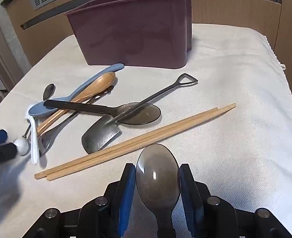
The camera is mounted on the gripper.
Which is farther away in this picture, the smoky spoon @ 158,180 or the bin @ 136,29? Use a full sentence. Comparing the smoky spoon @ 158,180 with the bin @ 136,29, the object at greater depth is the bin.
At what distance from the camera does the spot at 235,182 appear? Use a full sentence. The spot at 235,182 lies at roughly 11.0 cm from the camera.
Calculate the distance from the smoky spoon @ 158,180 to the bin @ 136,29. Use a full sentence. The 3D distance between the smoky spoon @ 158,180 and the bin @ 136,29 comes to 18.0 cm.
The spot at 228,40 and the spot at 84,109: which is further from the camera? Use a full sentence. Comparing the spot at 228,40 with the spot at 84,109, the object at greater depth is the spot at 228,40.
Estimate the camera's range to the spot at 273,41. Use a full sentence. In this image, the depth of the spot at 273,41 is roughly 29.1 cm.
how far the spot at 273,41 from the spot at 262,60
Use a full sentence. A straight line from the spot at 273,41 to the spot at 262,60 would be 18.1 cm long.
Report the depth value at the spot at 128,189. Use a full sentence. Looking through the camera, the spot at 128,189 is about 8.7 cm away.
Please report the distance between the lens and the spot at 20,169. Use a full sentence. Along the camera's viewing axis, the spot at 20,169 is 15.8 cm out.
